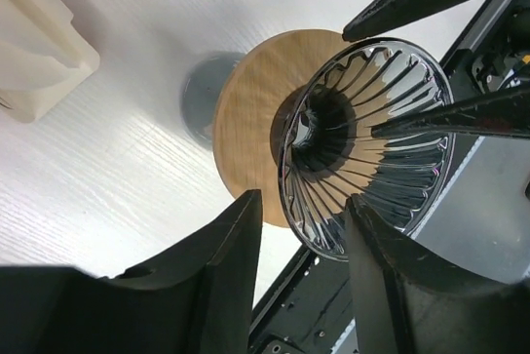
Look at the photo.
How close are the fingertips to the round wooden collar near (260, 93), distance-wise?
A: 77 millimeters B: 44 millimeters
A
